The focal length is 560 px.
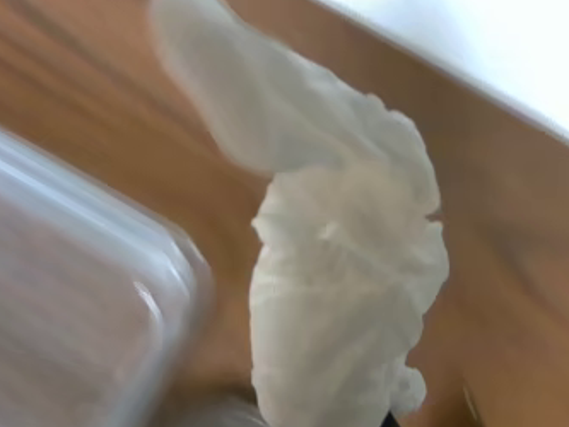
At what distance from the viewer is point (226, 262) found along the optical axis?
337 mm

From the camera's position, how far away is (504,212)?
1.224 feet

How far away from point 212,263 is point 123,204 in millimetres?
64

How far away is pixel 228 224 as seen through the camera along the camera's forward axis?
345 millimetres

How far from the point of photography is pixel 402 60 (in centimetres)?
40.4

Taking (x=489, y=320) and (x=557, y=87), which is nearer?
(x=489, y=320)

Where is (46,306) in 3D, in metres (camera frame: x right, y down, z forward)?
(-0.129, 0.051, 0.314)

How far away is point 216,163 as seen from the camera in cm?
35.7

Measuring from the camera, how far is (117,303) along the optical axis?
0.319m

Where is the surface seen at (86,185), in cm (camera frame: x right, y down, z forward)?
(-11.7, -1.7, 34.1)

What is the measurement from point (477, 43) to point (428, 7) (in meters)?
0.042

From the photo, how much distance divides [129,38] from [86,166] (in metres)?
0.096

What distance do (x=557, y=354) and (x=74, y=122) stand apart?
340mm

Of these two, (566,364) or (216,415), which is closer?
(216,415)

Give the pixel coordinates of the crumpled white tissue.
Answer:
(342, 279)

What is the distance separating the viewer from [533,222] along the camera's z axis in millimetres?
373

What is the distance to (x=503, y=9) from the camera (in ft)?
1.127

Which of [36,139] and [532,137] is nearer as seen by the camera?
[36,139]
